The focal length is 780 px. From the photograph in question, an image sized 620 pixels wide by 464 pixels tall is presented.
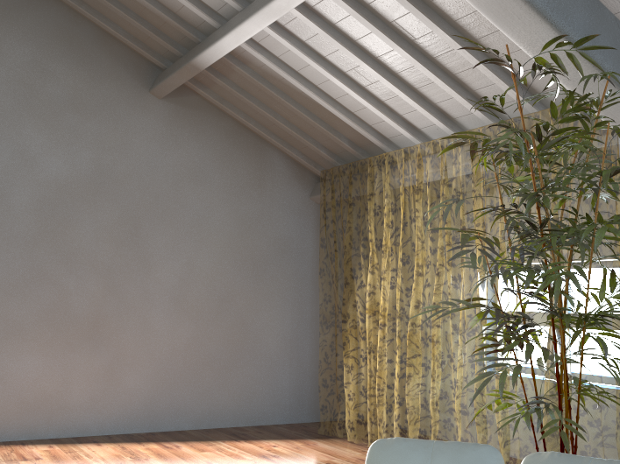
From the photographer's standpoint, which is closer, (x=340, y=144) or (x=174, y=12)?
(x=174, y=12)

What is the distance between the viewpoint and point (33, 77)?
6.93 metres

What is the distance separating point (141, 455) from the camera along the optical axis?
20.1 ft

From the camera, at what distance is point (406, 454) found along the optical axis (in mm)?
2680

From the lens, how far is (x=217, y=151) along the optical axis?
7.77 metres

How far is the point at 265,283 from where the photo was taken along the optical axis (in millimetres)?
7934

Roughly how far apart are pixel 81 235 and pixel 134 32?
1.91 metres

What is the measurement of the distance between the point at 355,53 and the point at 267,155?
2479 mm

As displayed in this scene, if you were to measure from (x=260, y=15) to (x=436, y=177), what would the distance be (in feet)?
34.4

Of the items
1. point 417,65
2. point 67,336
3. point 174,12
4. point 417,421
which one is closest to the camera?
point 417,65

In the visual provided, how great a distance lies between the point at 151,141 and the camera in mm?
7441

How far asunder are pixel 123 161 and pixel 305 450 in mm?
3143

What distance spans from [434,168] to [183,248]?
8.87m

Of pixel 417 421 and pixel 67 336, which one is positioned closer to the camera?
pixel 67 336

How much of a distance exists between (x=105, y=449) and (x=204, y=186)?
2.70 m

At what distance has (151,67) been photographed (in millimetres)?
7493

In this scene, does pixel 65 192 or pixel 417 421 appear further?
pixel 417 421

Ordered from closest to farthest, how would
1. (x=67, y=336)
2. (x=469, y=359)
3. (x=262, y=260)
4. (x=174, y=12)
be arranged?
(x=174, y=12), (x=67, y=336), (x=262, y=260), (x=469, y=359)

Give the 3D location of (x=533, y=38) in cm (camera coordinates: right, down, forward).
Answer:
(111, -96, 395)

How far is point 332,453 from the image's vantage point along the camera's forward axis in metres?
6.42

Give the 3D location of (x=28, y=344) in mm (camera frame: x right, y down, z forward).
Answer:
(-2482, 993, 6739)

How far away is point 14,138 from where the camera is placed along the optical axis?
6813mm

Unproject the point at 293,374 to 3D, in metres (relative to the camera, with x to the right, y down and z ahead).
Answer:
(-0.17, 1.48, 8.02)
